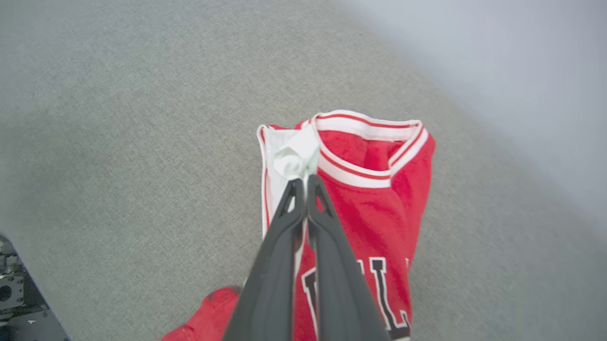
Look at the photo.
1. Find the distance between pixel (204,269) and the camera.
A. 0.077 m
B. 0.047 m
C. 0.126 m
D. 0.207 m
D.
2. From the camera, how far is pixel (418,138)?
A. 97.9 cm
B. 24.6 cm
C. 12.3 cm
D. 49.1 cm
B.
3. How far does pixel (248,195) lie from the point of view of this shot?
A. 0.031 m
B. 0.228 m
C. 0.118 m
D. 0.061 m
B.
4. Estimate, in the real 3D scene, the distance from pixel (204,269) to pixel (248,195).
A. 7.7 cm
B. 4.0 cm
A.
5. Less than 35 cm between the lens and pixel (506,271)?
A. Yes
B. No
A.
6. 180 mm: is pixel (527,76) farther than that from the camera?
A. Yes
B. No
A.
